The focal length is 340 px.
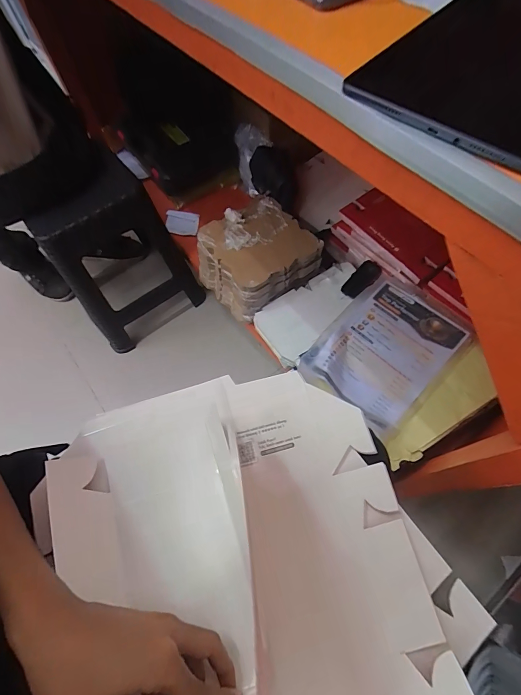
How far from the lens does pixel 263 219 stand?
93.5 centimetres

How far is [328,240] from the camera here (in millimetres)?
1003

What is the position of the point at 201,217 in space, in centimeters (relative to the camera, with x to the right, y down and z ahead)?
(-20.1, -44.4, 117.6)

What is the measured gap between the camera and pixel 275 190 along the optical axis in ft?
3.336

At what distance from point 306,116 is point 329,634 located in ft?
1.563

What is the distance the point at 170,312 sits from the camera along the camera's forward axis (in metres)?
1.158

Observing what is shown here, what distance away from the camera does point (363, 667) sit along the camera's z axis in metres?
0.319

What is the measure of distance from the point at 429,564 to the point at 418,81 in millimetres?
506

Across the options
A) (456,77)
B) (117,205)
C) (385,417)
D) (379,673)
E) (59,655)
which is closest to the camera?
(59,655)

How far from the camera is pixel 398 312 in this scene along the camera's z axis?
759mm

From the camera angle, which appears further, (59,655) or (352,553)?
(352,553)

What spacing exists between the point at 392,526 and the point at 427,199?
314 millimetres

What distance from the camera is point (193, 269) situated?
109.5 centimetres

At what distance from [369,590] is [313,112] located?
444 millimetres

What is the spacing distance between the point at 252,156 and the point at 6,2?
1254mm

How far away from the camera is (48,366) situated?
4.209ft

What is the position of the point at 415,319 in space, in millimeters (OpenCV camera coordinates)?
(334, -61, 743)

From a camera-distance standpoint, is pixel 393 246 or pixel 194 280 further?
pixel 194 280

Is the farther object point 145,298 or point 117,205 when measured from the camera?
point 145,298

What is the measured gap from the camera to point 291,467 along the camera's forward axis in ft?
1.224

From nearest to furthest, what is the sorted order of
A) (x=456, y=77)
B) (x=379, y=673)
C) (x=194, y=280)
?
1. (x=379, y=673)
2. (x=456, y=77)
3. (x=194, y=280)

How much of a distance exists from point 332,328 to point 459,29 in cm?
48.8

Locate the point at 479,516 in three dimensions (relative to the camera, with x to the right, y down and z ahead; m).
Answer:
(0.558, 0.432, 0.878)
